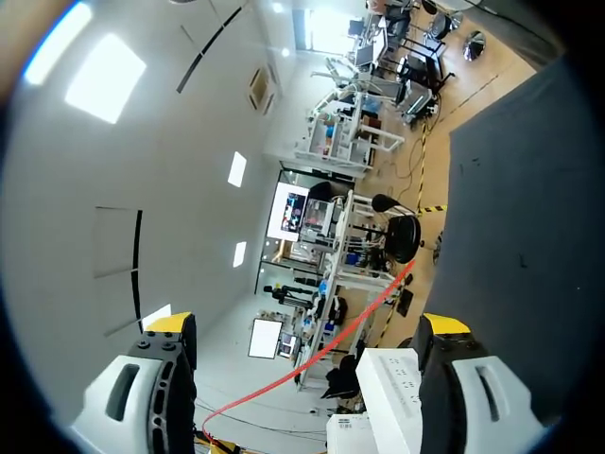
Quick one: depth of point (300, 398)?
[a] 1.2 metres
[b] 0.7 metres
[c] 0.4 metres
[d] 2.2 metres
[d]
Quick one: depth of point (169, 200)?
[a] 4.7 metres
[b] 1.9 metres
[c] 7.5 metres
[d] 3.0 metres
[b]
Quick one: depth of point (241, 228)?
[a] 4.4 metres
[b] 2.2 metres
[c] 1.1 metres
[a]
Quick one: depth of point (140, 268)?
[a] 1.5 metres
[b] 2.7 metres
[a]
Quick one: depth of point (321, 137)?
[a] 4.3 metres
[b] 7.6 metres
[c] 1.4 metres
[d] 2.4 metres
[a]
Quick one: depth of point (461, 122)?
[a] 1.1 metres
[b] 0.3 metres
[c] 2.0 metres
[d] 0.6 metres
[a]
